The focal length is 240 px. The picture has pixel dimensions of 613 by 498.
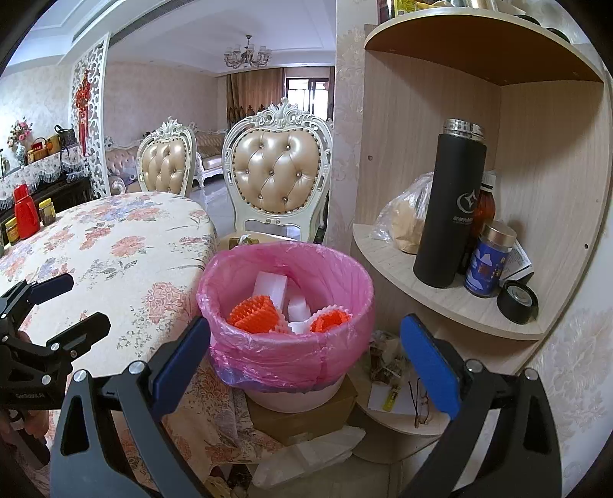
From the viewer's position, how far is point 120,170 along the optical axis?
2.403 metres

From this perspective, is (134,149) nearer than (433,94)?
No

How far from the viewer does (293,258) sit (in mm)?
414

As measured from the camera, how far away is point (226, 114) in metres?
4.880

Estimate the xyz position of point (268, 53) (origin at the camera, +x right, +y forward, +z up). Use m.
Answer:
(-0.597, 2.720, 3.133)

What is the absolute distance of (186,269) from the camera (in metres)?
0.355

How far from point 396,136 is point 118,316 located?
1.742 feet

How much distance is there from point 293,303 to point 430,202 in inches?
10.94

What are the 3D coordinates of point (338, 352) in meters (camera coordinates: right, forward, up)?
(0.033, 0.226, -0.102)

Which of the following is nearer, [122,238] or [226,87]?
[122,238]

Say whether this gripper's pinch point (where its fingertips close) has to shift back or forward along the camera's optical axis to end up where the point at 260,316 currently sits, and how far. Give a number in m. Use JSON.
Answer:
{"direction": "forward", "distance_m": 0.131}

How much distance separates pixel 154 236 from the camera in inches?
17.98

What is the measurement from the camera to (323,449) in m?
0.441

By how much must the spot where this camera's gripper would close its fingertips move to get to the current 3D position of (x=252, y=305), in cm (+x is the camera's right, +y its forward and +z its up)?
(-6.6, 14.6, -2.8)

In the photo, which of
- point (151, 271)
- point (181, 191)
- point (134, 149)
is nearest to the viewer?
point (151, 271)

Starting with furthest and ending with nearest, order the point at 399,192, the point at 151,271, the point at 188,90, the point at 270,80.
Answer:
1. the point at 270,80
2. the point at 188,90
3. the point at 399,192
4. the point at 151,271

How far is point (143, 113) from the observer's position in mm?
2733

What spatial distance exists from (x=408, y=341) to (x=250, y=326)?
197 millimetres

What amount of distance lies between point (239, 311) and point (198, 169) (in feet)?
12.792

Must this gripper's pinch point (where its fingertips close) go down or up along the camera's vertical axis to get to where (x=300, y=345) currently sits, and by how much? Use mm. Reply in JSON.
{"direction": "down", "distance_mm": 54}

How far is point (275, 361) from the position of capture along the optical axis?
0.734 feet

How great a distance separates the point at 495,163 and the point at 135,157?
398.4 cm

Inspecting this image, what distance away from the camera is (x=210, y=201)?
3375mm

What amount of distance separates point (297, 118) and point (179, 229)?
74.2 centimetres

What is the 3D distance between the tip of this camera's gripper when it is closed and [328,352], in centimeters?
11.5

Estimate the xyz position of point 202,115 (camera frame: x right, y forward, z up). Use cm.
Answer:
(-234.1, 430.5, 306.6)

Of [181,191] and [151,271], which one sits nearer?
[151,271]
